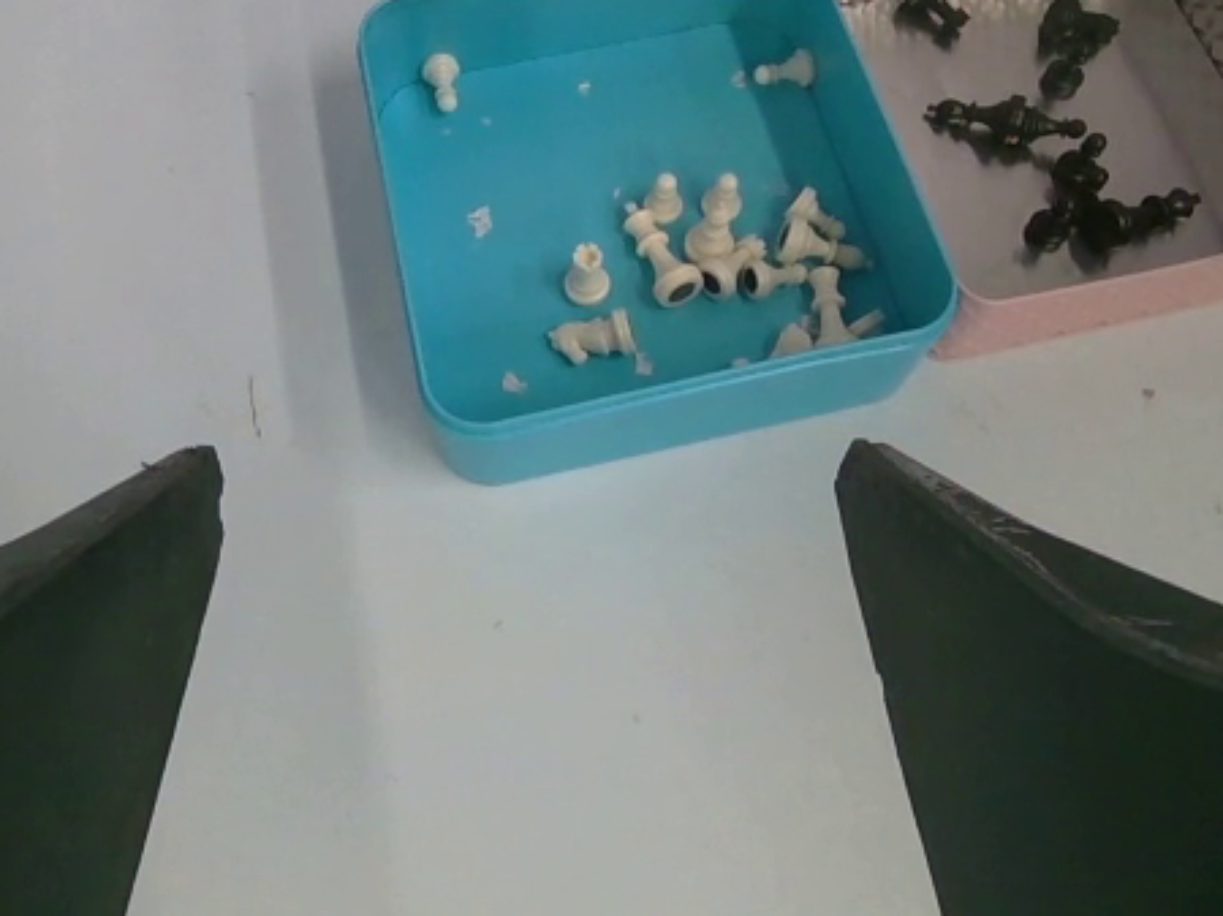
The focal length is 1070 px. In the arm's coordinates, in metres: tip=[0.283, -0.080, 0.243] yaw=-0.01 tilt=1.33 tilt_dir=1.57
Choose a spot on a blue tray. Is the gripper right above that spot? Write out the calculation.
Blue tray: at (604, 82)
Going straight down, the gripper lands at: (562, 689)
Gap right in the image ~ 0.022 m
Gap up in the image ~ 0.249 m
Image right, in the arm's axes = (cos(yaw), sin(yaw)) = (cos(-0.01), sin(-0.01)) = (1.000, -0.010)
Image up, in the arm's axes = (-sin(yaw), cos(yaw)) = (0.010, 1.000)
Move = gap right * image right + gap up * image up = 0.022 * (1.000, -0.010) + 0.249 * (0.010, 1.000) = (0.024, 0.249) m
New position = tip + move = (0.283, -0.080) + (0.024, 0.249) = (0.307, 0.169) m
Distance to move = sqrt(0.024**2 + 0.249**2) = 0.250 m
Lined up (within 0.02 m)? 0.250 >= 0.02, so no
